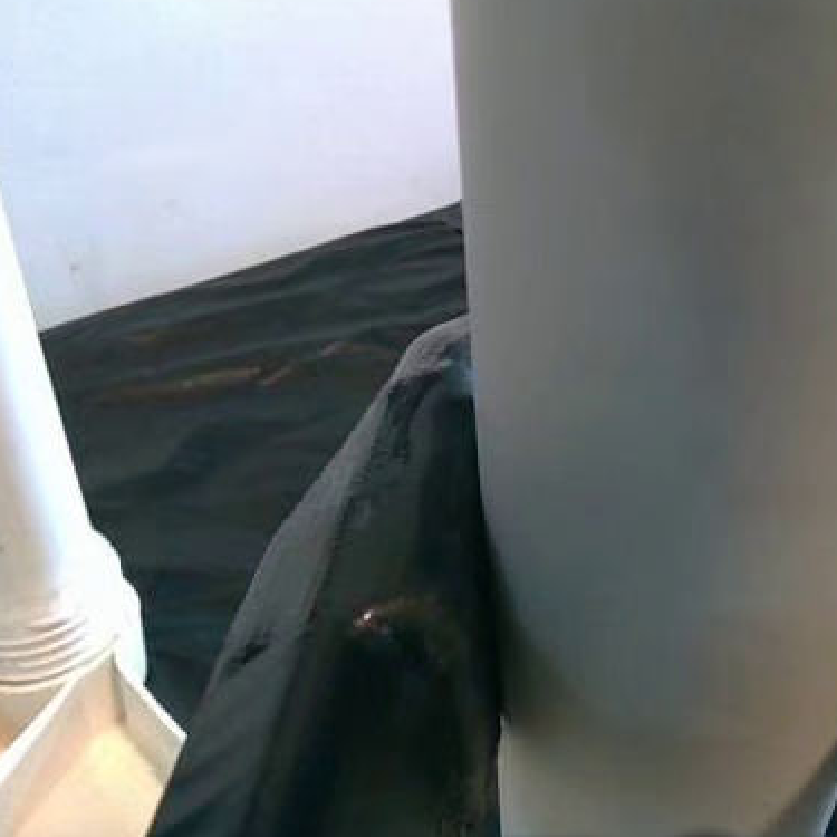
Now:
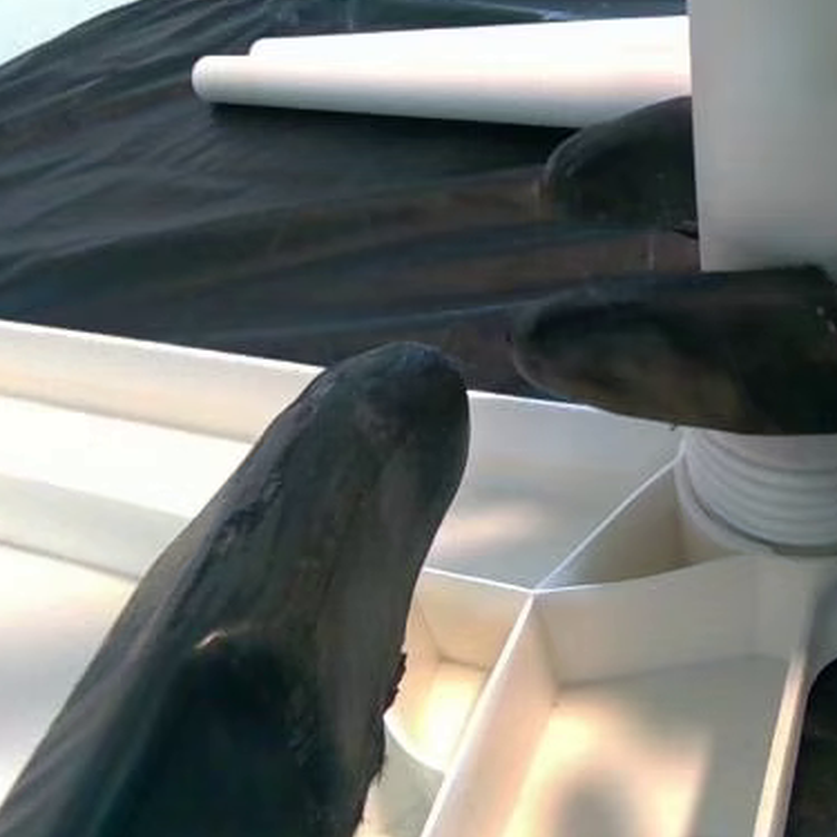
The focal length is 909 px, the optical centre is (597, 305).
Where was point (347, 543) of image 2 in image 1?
on the gripper
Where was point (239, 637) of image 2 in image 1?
on the gripper
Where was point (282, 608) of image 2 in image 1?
on the gripper
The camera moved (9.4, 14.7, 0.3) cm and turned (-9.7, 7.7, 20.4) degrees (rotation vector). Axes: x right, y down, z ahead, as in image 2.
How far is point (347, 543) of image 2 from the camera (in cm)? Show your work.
Same point in image 1: it moves with the camera, so can't triangulate
Depth ≈ 6.8 cm
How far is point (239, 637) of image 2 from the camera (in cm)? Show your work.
Same point in image 1: it moves with the camera, so can't triangulate
Depth ≈ 5.9 cm
